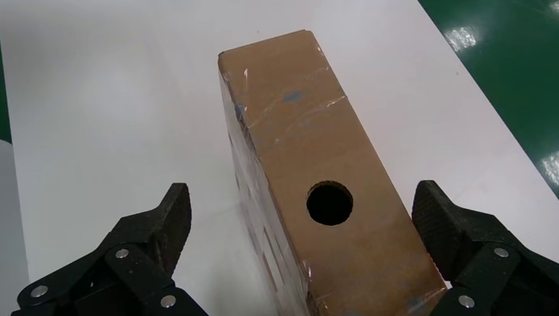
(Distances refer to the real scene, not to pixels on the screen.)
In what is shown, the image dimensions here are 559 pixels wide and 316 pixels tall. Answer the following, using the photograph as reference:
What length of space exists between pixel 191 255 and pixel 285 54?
0.249m

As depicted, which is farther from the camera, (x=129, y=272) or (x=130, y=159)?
(x=130, y=159)

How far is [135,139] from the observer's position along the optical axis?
40.2cm

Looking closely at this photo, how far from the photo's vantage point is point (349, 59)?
1.471 ft

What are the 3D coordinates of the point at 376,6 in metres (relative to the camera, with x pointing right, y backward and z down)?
(0.132, -0.484, -0.206)

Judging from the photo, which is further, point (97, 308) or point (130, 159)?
point (130, 159)

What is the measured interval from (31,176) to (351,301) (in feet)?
1.303

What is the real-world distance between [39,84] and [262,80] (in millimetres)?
393

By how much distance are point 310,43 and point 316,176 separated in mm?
70

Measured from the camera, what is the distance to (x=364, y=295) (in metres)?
0.126

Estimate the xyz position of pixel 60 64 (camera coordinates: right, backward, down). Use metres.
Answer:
(-0.274, -0.444, -0.117)

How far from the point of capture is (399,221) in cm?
13.9

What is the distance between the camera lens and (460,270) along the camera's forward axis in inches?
4.36

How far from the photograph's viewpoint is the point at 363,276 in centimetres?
13.0

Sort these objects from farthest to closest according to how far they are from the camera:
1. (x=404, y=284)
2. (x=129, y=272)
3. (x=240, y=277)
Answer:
(x=240, y=277) → (x=404, y=284) → (x=129, y=272)

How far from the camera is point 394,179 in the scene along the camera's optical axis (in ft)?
1.260

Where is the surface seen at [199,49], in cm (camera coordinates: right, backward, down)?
(-10.1, -45.4, -13.8)

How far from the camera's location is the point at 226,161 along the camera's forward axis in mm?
391

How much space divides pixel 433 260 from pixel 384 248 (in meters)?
0.019

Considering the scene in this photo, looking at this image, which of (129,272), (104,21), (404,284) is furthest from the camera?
(104,21)

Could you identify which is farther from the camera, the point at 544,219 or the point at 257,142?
the point at 544,219

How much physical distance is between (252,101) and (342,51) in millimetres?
325

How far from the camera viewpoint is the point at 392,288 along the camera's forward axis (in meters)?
0.128
